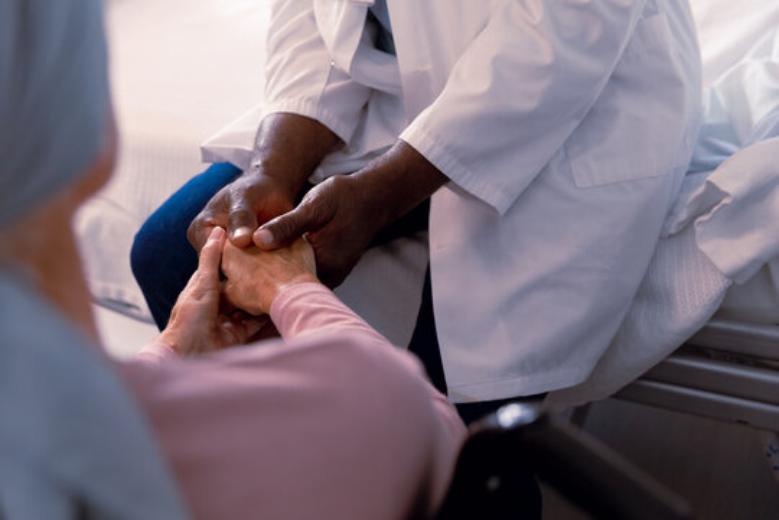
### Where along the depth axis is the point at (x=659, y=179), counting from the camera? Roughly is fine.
120cm

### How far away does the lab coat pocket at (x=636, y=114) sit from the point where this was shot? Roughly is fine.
121cm

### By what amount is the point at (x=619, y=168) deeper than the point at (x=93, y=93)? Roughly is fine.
47cm

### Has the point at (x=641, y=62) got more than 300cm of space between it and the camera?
no

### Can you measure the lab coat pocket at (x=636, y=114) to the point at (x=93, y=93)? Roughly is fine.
66cm

